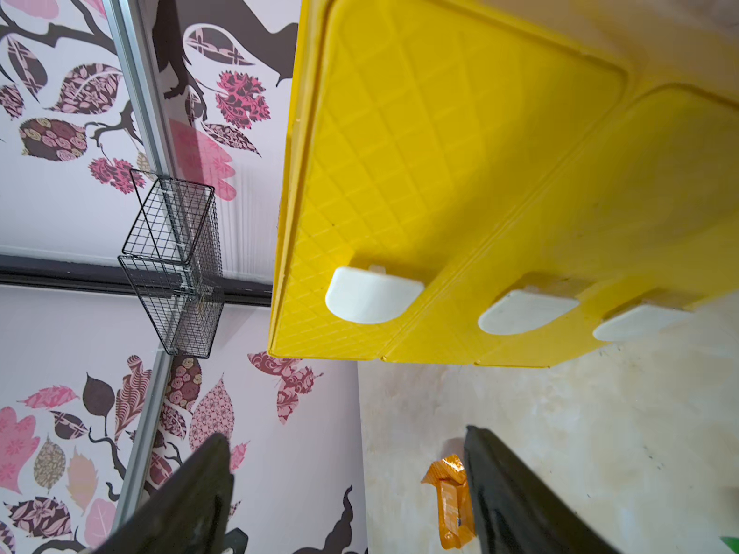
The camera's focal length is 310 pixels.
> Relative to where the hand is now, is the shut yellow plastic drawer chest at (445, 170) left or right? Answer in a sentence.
To line up with the shut yellow plastic drawer chest at (445, 170), the gripper must shift right.
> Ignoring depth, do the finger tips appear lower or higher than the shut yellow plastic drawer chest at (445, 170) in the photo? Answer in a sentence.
The finger tips are lower in the photo.
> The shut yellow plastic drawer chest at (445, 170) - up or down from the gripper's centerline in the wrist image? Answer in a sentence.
Aiming the end effector at the shut yellow plastic drawer chest at (445, 170) requires, in the camera image, a move up.
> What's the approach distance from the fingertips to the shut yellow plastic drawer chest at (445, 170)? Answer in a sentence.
The along-axis distance from the fingertips to the shut yellow plastic drawer chest at (445, 170) works out to 26mm.
